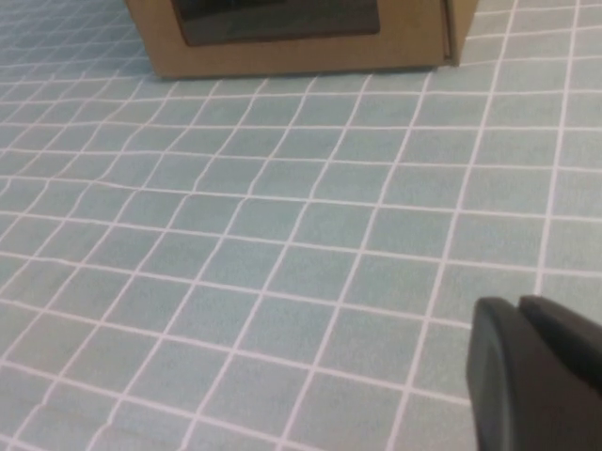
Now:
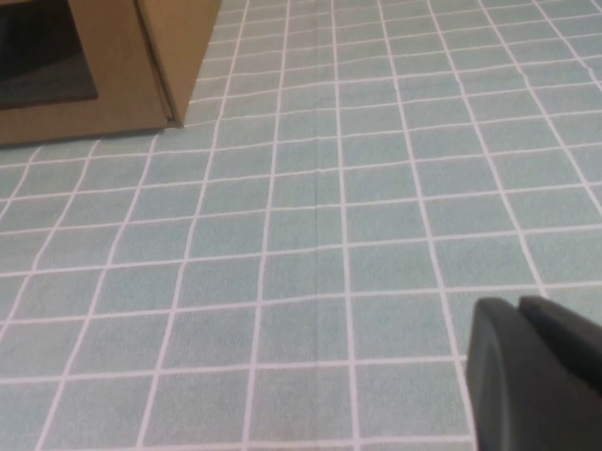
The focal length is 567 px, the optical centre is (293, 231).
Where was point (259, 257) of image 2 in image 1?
[542, 220]
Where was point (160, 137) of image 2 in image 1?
[433, 76]
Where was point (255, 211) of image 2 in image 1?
[539, 168]
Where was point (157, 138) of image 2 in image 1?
[430, 77]
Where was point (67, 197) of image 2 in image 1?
[340, 131]
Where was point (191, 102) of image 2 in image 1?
[468, 39]
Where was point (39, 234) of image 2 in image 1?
[314, 164]
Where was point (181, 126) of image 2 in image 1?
[456, 65]
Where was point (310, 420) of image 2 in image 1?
hidden
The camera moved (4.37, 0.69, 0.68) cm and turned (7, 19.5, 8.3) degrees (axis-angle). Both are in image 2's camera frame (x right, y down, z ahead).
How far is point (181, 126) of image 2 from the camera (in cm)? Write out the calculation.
Match in image 1: (456, 65)
Lens distortion: small
With the camera's turn undone = (456, 65) rotated by (-7, -19.5, -8.3) degrees = (238, 135)
Shift in x = 238 - 181 = 57 px
Pixels from centre = 238 - 293 = -55 px
Depth = (focal length · move right - pixels from centre · move ahead) / shift = (567 · 4.37 - (-55) · 0.68) / 57 = (2477.79 - (-37.4)) / 57 = 2515.19 / 57 = 44.1 cm
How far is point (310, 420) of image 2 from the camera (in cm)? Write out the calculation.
Match in image 1: hidden, so can't triangulate
Depth by eye ≈ 24.7 cm
